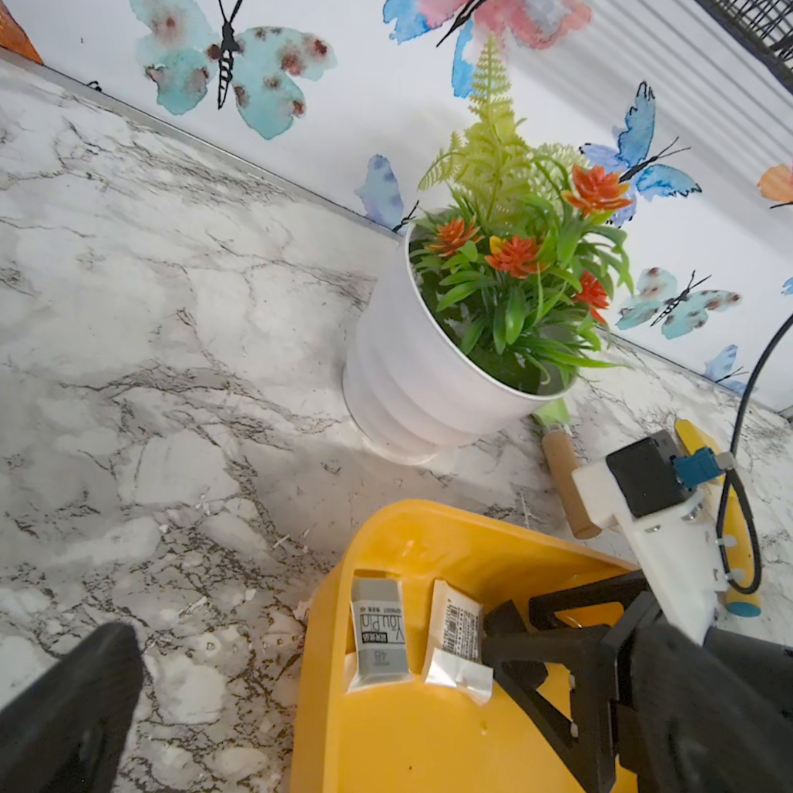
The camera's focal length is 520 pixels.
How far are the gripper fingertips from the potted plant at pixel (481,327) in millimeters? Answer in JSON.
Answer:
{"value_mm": 196}
